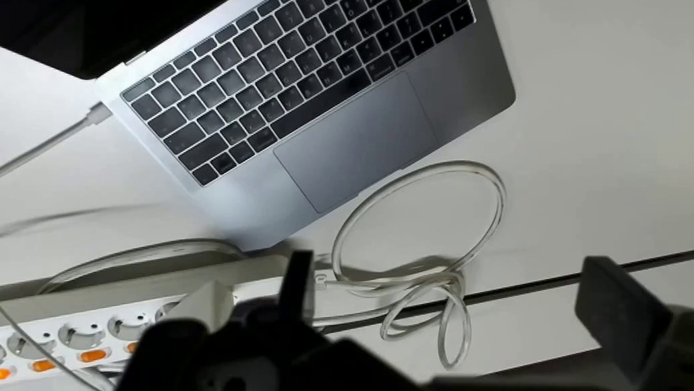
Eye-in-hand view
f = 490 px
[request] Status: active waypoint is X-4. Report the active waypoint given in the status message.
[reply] The active waypoint is X-4.
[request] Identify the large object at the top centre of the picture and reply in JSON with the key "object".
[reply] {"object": "laptop"}
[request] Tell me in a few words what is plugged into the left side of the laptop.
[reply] a white cable
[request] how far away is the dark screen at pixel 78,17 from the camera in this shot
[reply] roughly 35.7 cm
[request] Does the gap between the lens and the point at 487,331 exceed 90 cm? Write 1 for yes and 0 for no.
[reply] 0
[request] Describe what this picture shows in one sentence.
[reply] An open grey laptop sits on a white surface near a looped white cable and a white power strip with orange switches, with dark gripper parts at the bottom edge.
